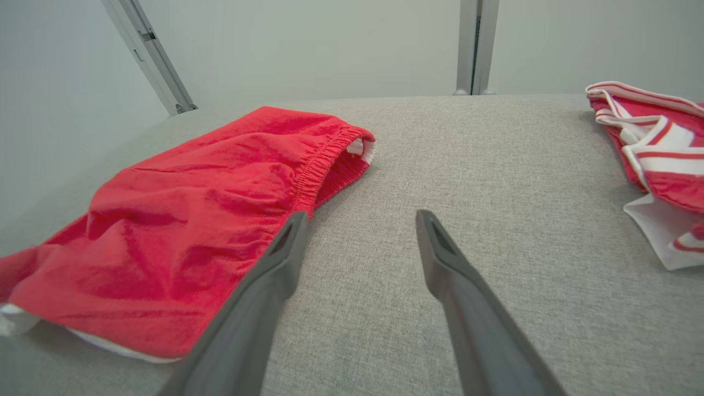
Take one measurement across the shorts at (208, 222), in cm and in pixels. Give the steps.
Actual span ≈ 22.9 cm
Edge pixels: (65, 326), (347, 122)
Span in pixels = √((347 − 65)² + (326 − 122)²) = 348 px
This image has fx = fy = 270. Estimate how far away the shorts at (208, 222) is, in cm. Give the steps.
Depth = focal length × actual span / span in pixels = 270 × 22.9 / 348 = 17.8 cm
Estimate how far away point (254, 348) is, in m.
0.063
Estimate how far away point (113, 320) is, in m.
0.144
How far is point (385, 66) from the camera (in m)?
0.723
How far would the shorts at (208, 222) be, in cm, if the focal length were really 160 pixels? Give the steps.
Depth = focal length × actual span / span in pixels = 160 × 22.9 / 348 = 10.5 cm
